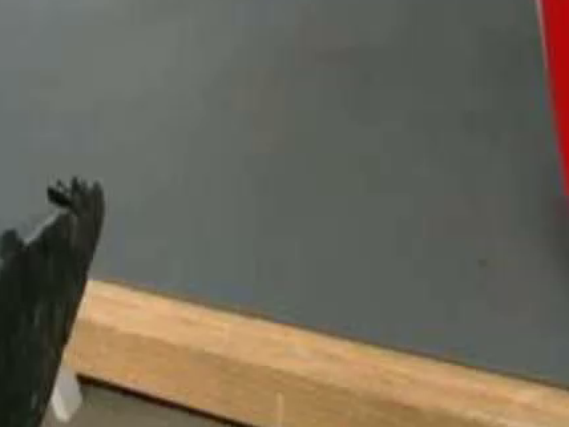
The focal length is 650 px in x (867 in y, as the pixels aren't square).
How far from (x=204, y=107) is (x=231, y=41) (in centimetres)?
8.1

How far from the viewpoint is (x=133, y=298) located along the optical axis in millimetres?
253

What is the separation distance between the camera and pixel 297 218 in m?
0.276

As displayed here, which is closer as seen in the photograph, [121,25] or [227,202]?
[227,202]

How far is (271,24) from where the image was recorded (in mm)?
445

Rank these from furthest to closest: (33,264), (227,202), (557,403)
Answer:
(227,202) → (557,403) → (33,264)

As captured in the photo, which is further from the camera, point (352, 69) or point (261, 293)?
point (352, 69)

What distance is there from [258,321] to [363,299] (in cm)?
3.9

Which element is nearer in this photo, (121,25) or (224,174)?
(224,174)

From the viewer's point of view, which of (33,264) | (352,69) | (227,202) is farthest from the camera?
(352,69)

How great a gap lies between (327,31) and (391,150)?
0.140 metres

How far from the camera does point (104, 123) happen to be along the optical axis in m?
0.356

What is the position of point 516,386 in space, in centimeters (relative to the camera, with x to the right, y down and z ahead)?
(7.6, 4.3, 20.9)

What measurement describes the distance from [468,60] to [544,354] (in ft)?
0.643

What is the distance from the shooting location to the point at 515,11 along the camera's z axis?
0.429 meters

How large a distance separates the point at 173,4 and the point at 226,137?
0.197m

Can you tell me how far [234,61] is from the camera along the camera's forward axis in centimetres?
40.1

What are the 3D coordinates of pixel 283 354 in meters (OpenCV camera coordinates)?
(0.000, 0.037, 0.229)

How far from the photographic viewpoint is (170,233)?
0.276m

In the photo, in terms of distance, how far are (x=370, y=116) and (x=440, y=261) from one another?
0.342 feet

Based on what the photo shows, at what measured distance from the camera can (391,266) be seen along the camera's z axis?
249 mm

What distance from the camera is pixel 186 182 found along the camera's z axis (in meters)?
0.303

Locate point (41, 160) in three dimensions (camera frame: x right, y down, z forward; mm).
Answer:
(-121, -20, 331)
